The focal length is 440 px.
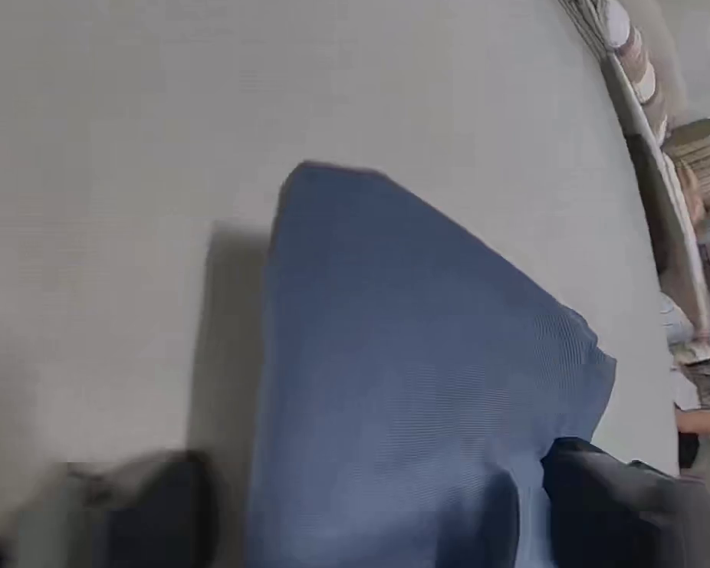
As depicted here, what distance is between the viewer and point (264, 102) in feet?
0.441

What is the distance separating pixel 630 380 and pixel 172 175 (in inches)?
19.23

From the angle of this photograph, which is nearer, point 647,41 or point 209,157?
point 209,157

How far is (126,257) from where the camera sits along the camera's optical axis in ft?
0.309

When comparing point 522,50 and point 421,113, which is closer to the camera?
point 421,113

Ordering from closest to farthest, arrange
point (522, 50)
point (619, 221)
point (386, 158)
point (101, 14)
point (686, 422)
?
point (101, 14), point (386, 158), point (522, 50), point (619, 221), point (686, 422)

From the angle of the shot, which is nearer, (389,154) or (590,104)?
(389,154)

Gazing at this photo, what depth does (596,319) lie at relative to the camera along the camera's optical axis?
34.7 cm

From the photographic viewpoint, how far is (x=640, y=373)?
46.1 cm

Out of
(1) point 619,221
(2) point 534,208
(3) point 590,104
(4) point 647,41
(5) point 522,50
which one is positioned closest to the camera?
(2) point 534,208

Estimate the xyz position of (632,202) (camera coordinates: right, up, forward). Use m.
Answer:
(0.523, 0.151, 0.703)

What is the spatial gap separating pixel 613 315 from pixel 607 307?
0.091 feet

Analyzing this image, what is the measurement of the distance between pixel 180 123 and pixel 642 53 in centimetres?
330.3

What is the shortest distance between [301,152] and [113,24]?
0.074 m

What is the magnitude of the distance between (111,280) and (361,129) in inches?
4.48

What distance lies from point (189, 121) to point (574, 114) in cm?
52.0

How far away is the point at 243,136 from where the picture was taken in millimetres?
126

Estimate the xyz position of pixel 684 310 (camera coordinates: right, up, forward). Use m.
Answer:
(1.818, -0.166, 1.961)

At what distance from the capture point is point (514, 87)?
0.324 m

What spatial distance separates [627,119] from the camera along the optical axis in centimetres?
173.6

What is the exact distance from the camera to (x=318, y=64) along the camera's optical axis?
157 mm

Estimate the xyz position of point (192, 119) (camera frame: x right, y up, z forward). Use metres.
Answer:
(-0.047, 0.046, 0.114)

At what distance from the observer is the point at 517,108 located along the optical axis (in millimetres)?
314
